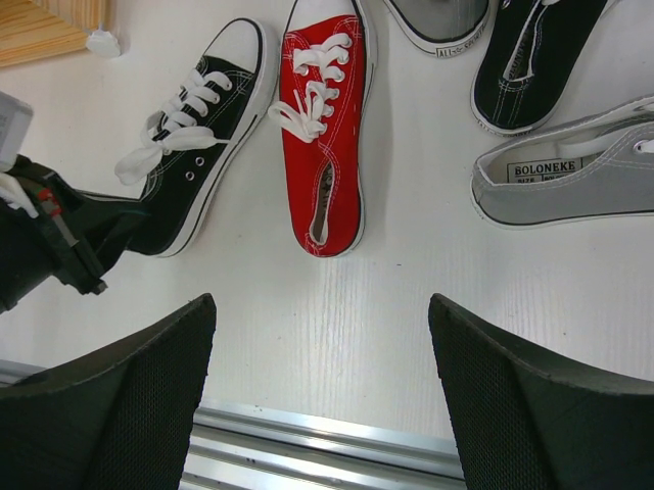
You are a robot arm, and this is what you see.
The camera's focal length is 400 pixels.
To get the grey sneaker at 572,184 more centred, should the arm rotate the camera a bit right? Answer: Yes.
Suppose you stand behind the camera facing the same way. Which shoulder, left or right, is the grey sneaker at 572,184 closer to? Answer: Right.
